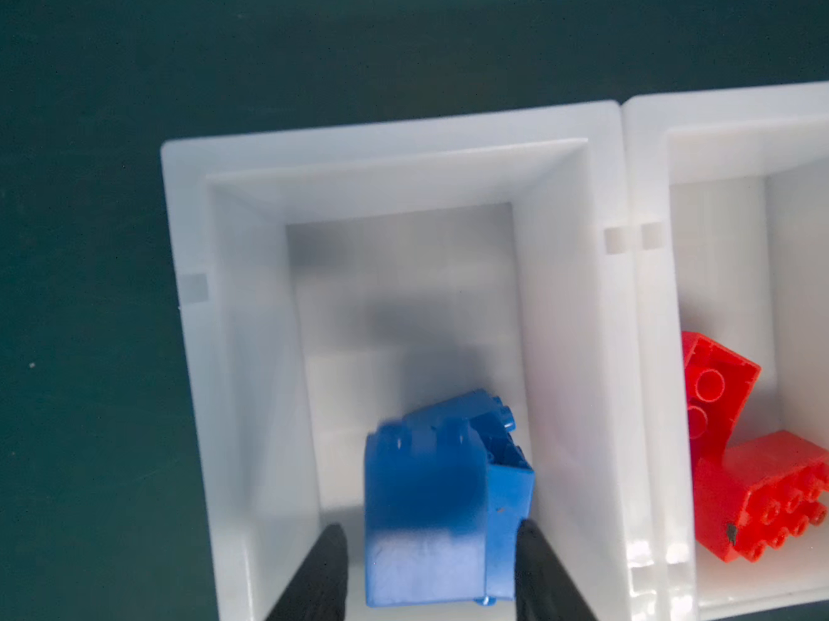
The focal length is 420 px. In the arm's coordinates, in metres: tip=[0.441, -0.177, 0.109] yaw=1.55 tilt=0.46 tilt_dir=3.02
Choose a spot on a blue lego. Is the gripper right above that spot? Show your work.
Blue lego: pixel (447, 467)
Going straight down, the gripper lands at: (420, 459)
Gap right in the image: about 0.008 m
Gap up in the image: about -0.002 m
Image right, in the arm's axes = (cos(yaw), sin(yaw)) = (cos(1.55), sin(1.55)) = (0.021, 1.000)
Image up, in the arm's axes = (-sin(yaw), cos(yaw)) = (-1.000, 0.021)
Move = gap right * image right + gap up * image up = 0.008 * (0.021, 1.000) + (-0.002) * (-1.000, 0.021) = (0.002, 0.008) m
Target = tip + move = (0.441, -0.177) + (0.002, 0.008) = (0.443, -0.169) m
Length of the move = sqrt(0.002^2 + 0.008^2) = 0.008 m
Lined up (within 0.02 m)? 0.008 < 0.02, so yes
